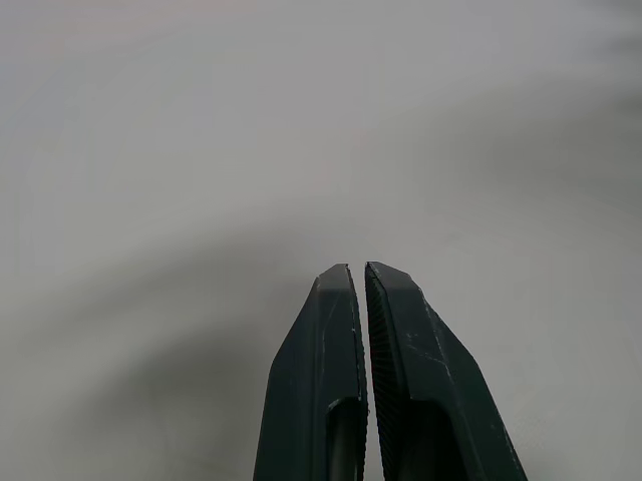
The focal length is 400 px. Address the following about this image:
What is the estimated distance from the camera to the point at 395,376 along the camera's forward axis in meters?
0.06

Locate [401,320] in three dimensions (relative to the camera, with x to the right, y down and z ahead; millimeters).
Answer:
(14, 14, 70)

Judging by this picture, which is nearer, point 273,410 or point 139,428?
point 273,410

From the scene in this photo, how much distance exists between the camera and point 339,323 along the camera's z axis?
71 millimetres

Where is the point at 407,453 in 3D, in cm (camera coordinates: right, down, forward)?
(1.4, 3.4, 6.3)

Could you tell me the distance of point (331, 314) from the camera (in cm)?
7.4

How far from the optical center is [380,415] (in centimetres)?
7.3

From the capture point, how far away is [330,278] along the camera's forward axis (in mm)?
88

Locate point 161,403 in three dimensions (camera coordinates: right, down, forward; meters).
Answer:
(-0.043, 0.044, 0.106)

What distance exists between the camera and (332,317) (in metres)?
0.07

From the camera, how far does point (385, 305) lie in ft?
0.24

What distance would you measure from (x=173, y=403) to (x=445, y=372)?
0.08m

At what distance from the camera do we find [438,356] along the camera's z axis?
65 mm

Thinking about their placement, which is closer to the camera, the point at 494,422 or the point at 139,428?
the point at 494,422

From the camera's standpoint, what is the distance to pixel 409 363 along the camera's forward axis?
63 mm

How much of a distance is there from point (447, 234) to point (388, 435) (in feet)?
0.32

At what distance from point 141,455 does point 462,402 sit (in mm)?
82

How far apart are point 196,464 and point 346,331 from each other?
2.26 inches

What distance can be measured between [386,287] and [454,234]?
0.08 meters
